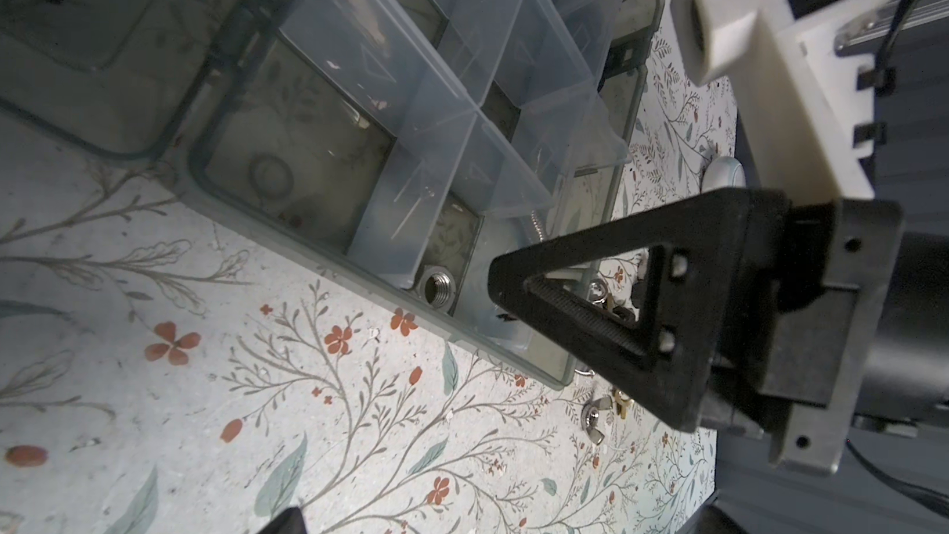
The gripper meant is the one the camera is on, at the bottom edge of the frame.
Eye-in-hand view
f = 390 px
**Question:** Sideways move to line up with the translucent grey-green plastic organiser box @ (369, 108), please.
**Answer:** Probably 5.6 centimetres to the left.

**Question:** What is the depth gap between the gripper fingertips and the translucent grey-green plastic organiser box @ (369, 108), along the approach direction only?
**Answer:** Roughly 13.2 centimetres ahead of the tips.

